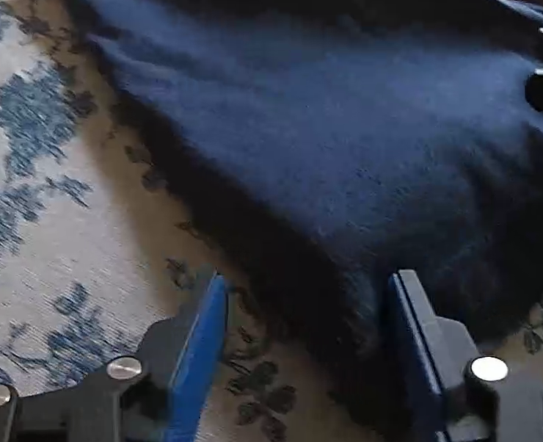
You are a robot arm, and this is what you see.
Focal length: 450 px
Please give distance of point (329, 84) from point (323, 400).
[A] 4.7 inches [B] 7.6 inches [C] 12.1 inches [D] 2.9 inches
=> [A] 4.7 inches
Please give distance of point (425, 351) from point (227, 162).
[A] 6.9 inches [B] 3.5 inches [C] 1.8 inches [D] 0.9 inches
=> [B] 3.5 inches
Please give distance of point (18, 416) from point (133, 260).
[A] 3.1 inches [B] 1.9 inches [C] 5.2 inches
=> [A] 3.1 inches
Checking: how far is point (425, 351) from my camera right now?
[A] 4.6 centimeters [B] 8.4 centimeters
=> [B] 8.4 centimeters
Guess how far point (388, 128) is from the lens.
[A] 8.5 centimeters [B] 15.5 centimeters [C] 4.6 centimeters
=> [B] 15.5 centimeters
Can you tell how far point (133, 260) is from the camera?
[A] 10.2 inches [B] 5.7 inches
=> [B] 5.7 inches
